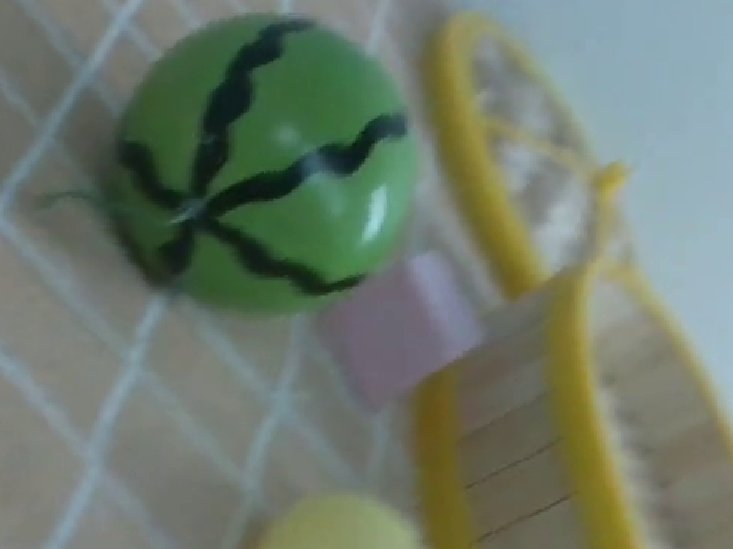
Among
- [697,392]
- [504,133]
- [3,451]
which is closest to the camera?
[3,451]

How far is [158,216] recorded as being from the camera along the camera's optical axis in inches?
13.37

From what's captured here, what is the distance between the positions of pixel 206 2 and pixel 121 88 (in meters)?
0.09

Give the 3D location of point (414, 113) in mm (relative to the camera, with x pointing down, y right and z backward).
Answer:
(-74, 22, -623)

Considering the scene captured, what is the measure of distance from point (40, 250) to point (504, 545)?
18.1 centimetres

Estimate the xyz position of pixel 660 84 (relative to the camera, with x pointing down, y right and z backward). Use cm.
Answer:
(-11.1, 17.0, -77.3)

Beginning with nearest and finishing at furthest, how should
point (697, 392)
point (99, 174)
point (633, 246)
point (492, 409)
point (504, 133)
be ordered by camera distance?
point (99, 174), point (492, 409), point (697, 392), point (504, 133), point (633, 246)

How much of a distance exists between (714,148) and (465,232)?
0.808 feet

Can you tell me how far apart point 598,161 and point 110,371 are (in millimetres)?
534

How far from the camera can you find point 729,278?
833 millimetres

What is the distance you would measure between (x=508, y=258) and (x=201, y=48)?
0.29 meters

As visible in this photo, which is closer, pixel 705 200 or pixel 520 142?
pixel 520 142

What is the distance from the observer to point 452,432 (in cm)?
45.7

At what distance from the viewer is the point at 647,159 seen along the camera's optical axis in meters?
0.80

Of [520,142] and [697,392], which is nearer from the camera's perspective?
[697,392]

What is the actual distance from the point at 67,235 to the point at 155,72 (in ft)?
0.15

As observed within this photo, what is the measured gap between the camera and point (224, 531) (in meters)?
0.34

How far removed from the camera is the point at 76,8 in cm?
39.8

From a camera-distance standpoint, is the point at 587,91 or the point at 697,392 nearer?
the point at 697,392

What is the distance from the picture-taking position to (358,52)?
14.07 inches

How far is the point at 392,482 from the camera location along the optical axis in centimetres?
43.6

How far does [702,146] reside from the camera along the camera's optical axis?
0.79 m

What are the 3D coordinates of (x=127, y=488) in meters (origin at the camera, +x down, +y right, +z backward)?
(0.049, -0.054, -0.314)
